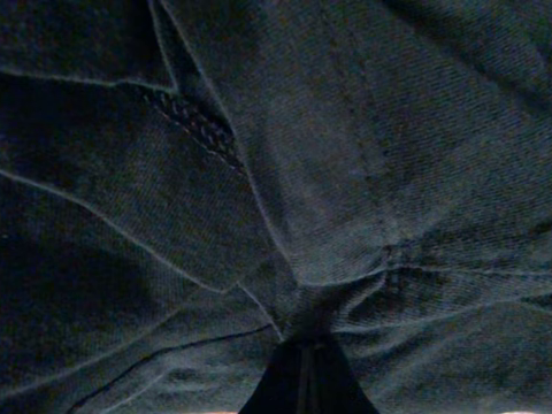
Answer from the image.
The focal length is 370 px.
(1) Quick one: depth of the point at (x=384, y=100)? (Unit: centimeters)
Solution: 5.9
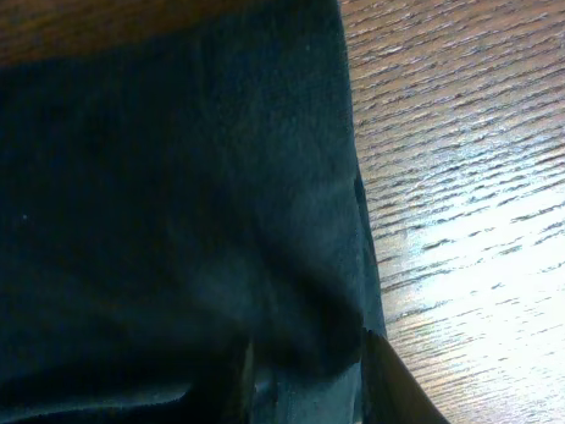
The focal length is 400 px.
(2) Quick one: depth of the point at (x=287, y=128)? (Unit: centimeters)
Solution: 8.6
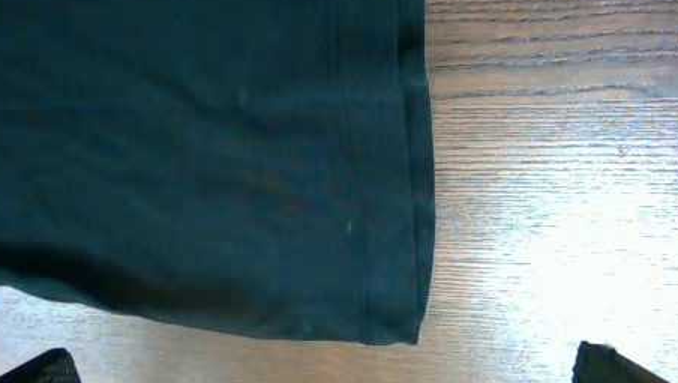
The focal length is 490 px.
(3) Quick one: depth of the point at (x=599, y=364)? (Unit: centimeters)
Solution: 8.9
